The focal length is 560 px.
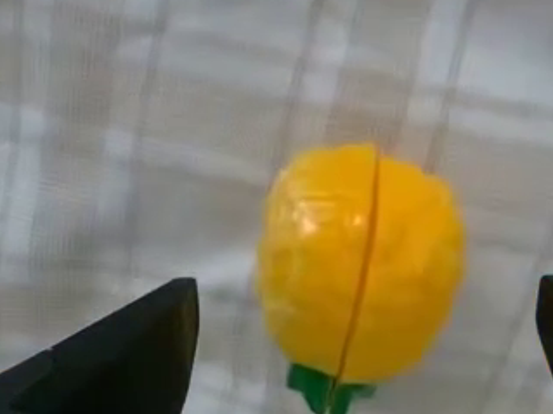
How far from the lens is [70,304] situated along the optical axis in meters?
0.18

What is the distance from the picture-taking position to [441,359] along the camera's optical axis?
16.4 cm

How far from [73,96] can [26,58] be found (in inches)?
0.61

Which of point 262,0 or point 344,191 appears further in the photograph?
point 262,0

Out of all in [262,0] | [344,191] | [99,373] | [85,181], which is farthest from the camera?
[85,181]

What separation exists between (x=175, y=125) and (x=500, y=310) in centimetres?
10.4

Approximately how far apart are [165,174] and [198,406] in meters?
0.08

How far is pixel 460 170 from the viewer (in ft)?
0.48

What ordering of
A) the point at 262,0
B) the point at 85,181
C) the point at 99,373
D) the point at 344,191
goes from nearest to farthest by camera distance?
the point at 99,373 < the point at 344,191 < the point at 262,0 < the point at 85,181

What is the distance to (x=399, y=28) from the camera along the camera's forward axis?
0.14 m

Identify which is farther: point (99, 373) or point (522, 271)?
point (522, 271)

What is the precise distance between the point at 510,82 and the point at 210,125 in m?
0.08

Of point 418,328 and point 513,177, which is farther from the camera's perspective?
point 513,177

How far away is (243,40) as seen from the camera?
0.14 metres

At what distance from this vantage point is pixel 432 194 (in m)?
0.12

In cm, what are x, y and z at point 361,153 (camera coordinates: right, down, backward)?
(1.9, -1.2, -12.2)

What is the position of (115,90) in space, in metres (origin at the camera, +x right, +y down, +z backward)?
(-0.043, -0.031, -0.154)

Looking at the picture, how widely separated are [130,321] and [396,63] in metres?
0.09

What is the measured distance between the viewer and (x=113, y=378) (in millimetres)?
75

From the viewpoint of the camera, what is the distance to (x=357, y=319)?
0.372 feet

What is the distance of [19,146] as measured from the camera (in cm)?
16.5

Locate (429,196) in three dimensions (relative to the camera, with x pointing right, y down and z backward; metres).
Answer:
(0.032, -0.002, -0.116)

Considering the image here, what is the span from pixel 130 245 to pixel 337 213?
0.08 m
